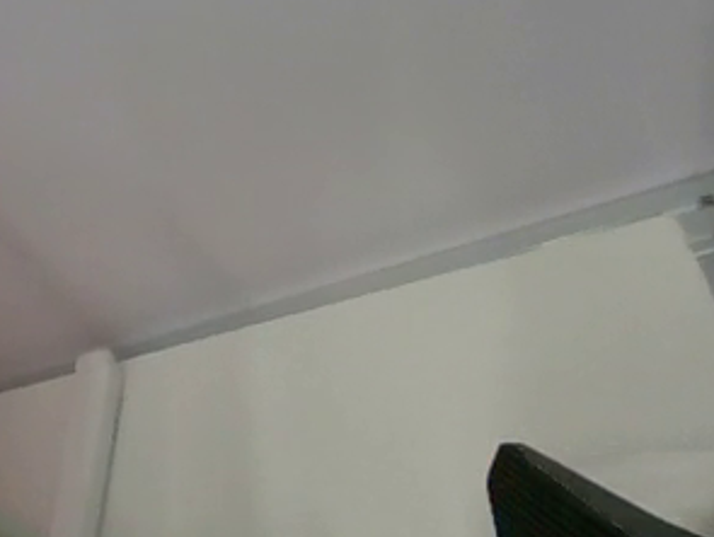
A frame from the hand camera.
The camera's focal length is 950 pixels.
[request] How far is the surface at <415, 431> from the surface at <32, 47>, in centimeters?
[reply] 35.1
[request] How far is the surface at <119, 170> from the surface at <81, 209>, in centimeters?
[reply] 4.6
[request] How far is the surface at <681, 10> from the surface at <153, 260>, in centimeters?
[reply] 39.5
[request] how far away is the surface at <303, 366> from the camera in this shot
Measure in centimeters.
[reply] 70.9
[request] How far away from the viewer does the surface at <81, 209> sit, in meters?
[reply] 0.668
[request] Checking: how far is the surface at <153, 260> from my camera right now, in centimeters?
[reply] 71.6
